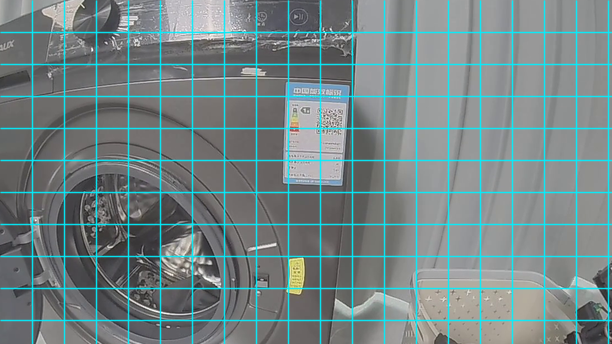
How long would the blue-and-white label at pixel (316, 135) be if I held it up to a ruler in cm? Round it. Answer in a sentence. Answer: The estimated length of the blue-and-white label at pixel (316, 135) is 11 cm.
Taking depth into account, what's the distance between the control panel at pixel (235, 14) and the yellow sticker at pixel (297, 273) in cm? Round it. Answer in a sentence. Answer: The yellow sticker at pixel (297, 273) lies at a distance from the control panel at pixel (235, 14) of about 31 cm.
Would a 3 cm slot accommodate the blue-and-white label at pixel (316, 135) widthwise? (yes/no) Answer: No.
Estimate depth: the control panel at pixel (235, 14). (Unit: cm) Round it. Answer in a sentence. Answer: From the viewpoint of this photo, the control panel at pixel (235, 14) is 26 cm away.
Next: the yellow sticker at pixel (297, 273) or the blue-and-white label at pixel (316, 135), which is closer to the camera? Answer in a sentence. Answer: Looking at the yellow sticker at pixel (297, 273) and the blue-and-white label at pixel (316, 135), the camera sits closer to the blue-and-white label.
